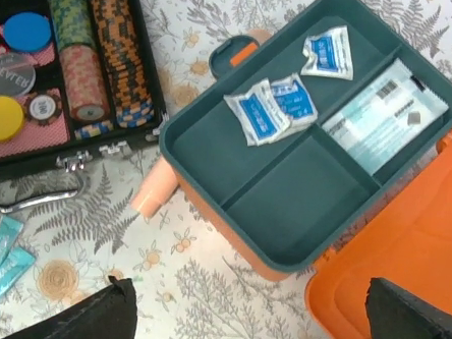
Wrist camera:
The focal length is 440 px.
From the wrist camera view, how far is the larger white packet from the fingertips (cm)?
27.3 cm

